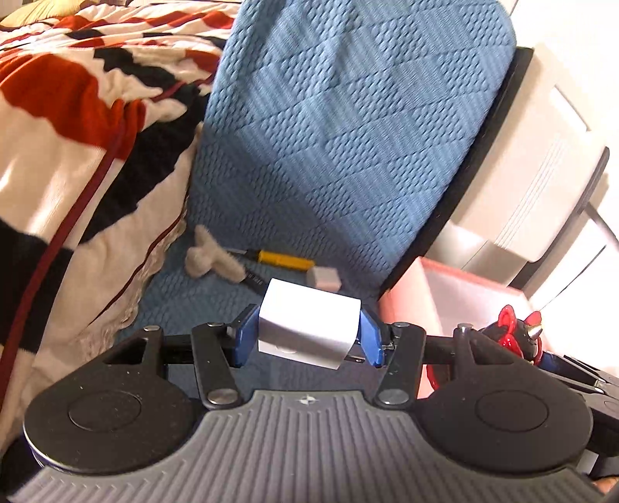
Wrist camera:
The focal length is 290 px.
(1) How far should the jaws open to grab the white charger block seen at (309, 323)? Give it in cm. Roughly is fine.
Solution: That'd be about 5 cm.
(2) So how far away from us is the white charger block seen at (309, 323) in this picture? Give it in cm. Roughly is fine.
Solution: Maybe 13 cm.
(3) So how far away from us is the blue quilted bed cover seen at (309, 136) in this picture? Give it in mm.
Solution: Estimated at 360 mm.
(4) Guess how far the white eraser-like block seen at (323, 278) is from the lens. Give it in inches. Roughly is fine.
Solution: I'd say 18 in.
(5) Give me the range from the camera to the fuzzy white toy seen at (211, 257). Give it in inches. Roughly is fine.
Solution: 15 in from the camera.
